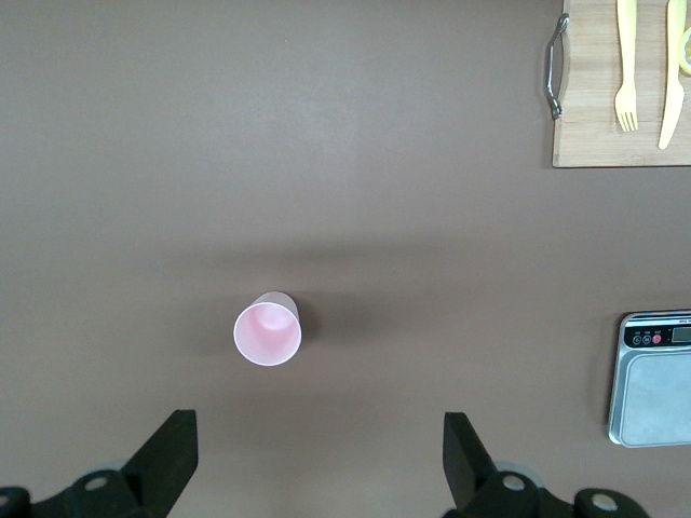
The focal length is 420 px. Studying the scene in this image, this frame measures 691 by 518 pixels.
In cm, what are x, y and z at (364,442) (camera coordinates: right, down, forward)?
(2.2, 25.8, 60.1)

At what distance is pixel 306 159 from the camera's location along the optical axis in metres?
0.511

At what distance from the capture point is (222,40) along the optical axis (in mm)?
477

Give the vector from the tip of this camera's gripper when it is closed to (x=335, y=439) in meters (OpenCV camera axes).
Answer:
(-0.009, 0.190, 0.432)

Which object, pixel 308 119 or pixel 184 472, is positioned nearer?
pixel 184 472

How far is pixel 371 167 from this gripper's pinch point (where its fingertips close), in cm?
40.0

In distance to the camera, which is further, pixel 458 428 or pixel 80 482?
pixel 458 428

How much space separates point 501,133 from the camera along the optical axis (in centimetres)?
52.1

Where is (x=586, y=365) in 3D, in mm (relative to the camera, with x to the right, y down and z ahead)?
(343, 147, 599)

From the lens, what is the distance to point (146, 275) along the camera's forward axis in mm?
529

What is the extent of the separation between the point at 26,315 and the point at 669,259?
33.80 inches

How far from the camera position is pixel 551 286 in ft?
1.866

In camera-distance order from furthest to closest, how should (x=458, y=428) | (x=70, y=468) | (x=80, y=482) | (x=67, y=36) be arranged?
(x=70, y=468) > (x=67, y=36) > (x=458, y=428) > (x=80, y=482)

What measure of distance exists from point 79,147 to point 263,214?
228 mm

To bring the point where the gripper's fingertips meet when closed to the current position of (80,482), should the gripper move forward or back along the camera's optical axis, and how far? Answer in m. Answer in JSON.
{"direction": "back", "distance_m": 0.060}

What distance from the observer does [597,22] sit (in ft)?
1.631

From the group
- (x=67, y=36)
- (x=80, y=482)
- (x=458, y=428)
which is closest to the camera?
(x=80, y=482)

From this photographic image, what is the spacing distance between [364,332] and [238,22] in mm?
408

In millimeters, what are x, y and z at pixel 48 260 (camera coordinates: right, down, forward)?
(-374, -4, 516)

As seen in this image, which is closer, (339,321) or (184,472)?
(184,472)

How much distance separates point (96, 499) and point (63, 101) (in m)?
0.527

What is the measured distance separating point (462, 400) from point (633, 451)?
29.1 centimetres

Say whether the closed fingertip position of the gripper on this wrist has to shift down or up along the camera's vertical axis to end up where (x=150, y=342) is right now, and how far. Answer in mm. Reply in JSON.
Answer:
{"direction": "down", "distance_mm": 42}

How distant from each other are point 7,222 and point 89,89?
192 millimetres

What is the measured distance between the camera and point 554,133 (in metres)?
0.523

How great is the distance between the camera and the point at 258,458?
0.595 metres

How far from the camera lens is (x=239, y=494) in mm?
605
